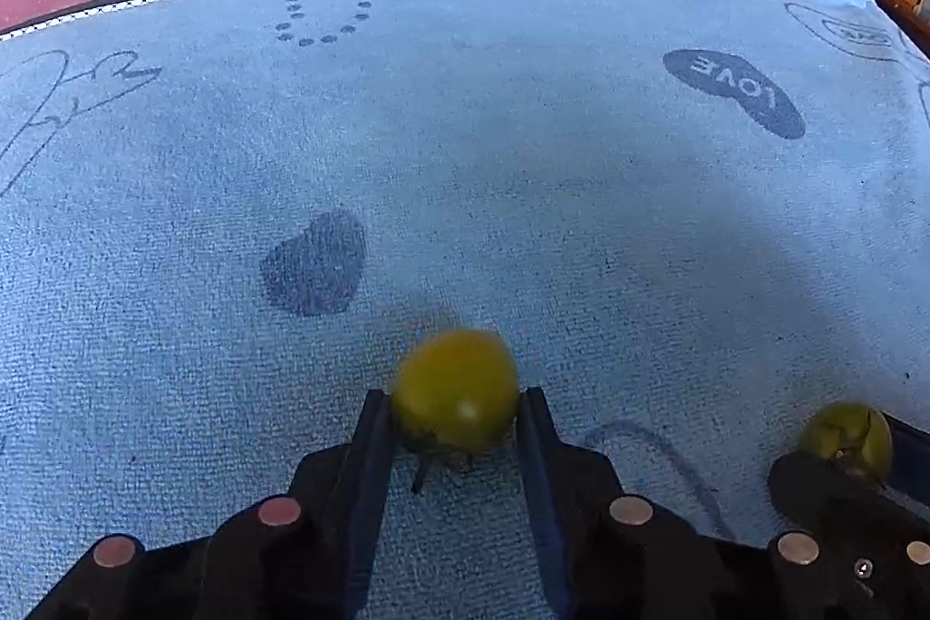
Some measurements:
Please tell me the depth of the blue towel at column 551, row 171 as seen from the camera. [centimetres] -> 19 centimetres
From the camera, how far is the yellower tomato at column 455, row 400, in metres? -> 0.11 metres
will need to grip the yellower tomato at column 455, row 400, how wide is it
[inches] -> 1 inch
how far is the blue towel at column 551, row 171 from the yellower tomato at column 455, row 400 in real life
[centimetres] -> 11 centimetres
